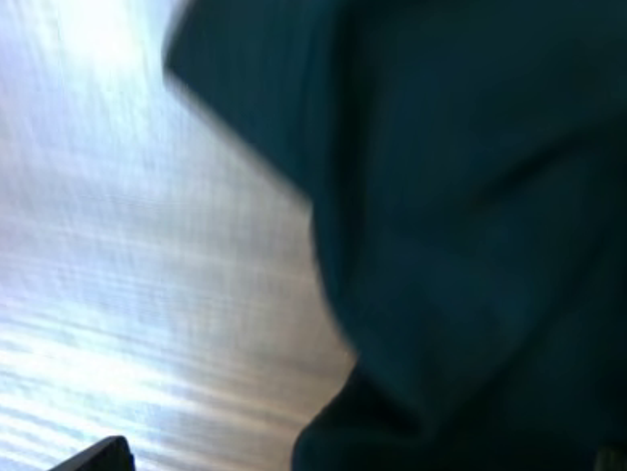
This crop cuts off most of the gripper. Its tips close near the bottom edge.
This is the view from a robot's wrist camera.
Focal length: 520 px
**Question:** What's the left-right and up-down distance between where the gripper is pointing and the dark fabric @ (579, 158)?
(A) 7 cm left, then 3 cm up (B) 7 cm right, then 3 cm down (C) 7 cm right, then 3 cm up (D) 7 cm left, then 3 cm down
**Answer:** C

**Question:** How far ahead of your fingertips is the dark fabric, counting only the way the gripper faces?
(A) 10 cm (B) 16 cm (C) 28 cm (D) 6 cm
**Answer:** A

